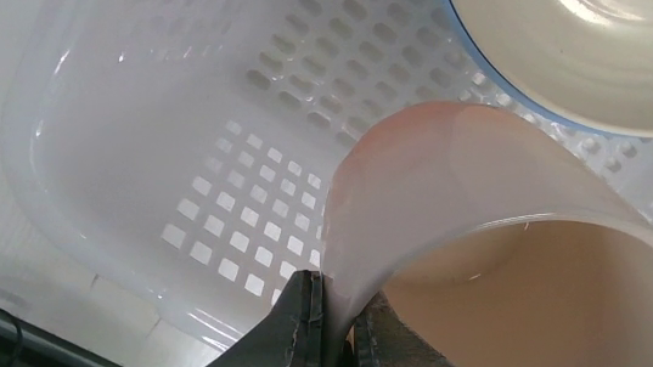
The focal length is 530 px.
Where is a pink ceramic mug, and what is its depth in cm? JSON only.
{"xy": [524, 271], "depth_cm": 17.2}
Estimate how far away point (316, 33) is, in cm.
23.5
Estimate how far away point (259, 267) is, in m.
0.188
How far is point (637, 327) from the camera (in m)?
0.136
